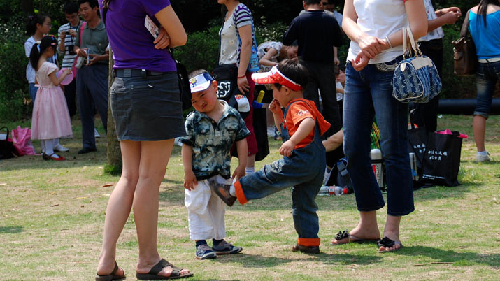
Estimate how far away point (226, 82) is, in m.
7.098
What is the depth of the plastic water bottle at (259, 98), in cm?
731.2
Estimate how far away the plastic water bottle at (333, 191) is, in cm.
700.0
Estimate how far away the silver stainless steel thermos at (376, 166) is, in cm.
690.2
